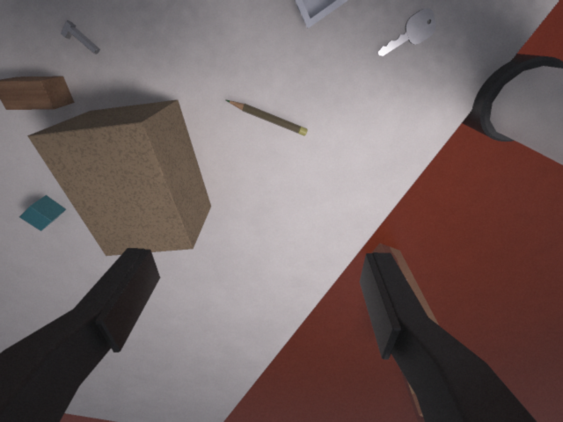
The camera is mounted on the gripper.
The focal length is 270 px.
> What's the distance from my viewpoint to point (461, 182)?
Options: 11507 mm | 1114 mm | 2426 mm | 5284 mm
1114 mm
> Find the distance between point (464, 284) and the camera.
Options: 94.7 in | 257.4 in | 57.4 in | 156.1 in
57.4 in
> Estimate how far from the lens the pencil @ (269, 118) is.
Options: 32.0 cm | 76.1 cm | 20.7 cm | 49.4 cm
32.0 cm
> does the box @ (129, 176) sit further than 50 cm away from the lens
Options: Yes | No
No
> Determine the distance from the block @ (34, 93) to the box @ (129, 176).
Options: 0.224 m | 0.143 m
0.143 m
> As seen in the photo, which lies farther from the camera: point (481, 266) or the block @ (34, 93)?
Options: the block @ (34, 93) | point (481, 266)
point (481, 266)
